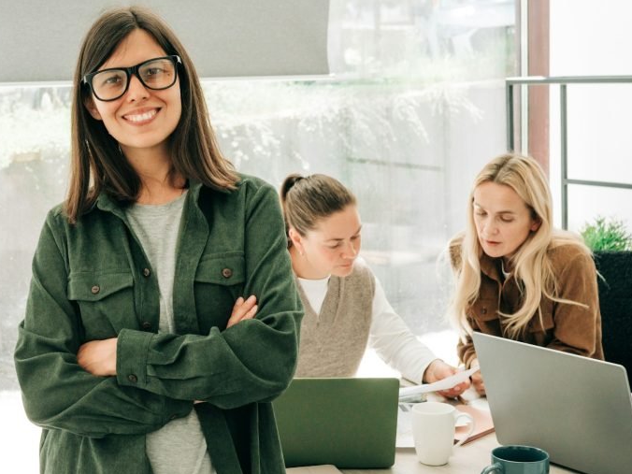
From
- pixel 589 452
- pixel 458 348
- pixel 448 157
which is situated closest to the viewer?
pixel 589 452

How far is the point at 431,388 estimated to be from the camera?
2.14m

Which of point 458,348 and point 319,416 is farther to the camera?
point 458,348

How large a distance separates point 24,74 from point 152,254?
141 cm

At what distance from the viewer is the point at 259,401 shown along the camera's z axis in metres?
1.52

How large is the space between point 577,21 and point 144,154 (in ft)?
9.13

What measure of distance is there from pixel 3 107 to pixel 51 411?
1.64 metres

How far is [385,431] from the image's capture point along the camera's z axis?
1823 millimetres

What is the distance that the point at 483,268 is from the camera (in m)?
2.54

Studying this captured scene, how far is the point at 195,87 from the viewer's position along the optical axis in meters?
1.62

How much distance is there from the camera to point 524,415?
1857 millimetres

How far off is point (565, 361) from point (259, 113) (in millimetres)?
1859

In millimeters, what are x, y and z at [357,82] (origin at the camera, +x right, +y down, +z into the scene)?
(150, -555, 3558)

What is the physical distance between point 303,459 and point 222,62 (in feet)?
5.12

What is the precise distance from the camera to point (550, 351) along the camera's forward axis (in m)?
1.74

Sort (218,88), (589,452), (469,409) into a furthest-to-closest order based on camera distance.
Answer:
1. (218,88)
2. (469,409)
3. (589,452)

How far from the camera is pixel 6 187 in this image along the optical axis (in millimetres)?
2946

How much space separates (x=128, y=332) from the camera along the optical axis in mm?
1475

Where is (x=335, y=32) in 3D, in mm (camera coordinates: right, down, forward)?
(67, -721, 3475)

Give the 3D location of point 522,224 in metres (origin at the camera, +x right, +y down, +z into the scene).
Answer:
(0.52, -0.03, 2.52)

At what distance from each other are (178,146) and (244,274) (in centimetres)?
23

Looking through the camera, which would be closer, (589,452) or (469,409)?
(589,452)

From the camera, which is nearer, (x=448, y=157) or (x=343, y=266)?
(x=343, y=266)
